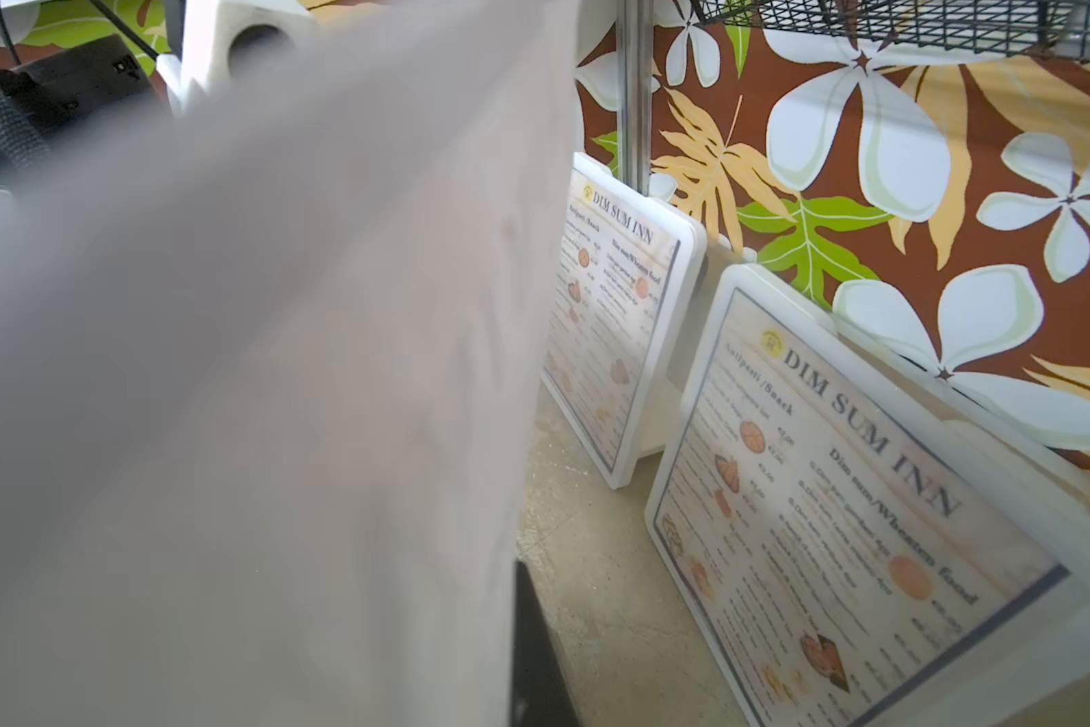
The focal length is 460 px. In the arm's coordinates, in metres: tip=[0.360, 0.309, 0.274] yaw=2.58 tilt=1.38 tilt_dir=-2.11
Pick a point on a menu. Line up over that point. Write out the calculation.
Menu: at (845, 559)
Spot straight below the gripper: below the picture
Error right in the picture ≈ 0.128 m
Error up in the picture ≈ 0.053 m
Picture right, in the arm's axes = (cos(yaw), sin(yaw)) = (cos(2.58), sin(2.58)) = (-0.846, 0.533)
Picture up, in the arm's axes = (-sin(yaw), cos(yaw)) = (-0.533, -0.846)
Move = error right * picture right + error up * picture up = 0.128 * (-0.846, 0.533) + 0.053 * (-0.533, -0.846) = (-0.137, 0.023) m
Goal = tip + move = (0.360, 0.309) + (-0.137, 0.023) = (0.223, 0.332) m
Distance to move = sqrt((-0.137)^2 + 0.023^2) = 0.139 m
Lined up already (within 0.02 m)? 0.139 >= 0.02, so no
